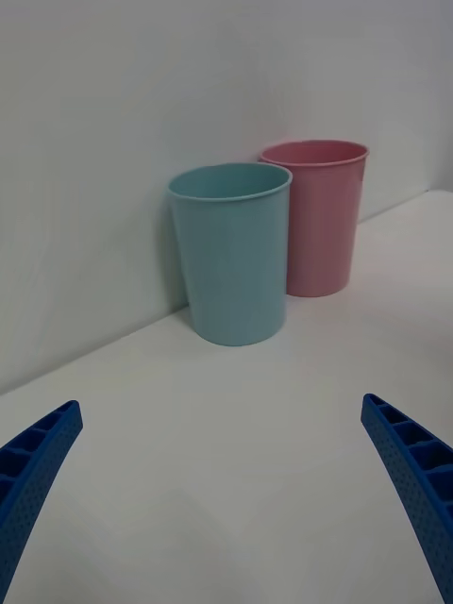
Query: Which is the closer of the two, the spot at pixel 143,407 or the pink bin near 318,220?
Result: The spot at pixel 143,407
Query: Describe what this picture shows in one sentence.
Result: Two round, open-topped containers, one light blue and one pink, stand side by side on a white surface against a white wall, with the two blue fingers of a gripper at the lower edges.
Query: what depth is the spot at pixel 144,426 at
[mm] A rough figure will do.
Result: Around 441mm
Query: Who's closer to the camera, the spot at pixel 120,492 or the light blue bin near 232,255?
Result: The spot at pixel 120,492
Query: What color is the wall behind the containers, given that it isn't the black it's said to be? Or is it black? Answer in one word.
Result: White
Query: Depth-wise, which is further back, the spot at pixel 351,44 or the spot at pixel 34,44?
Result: The spot at pixel 351,44
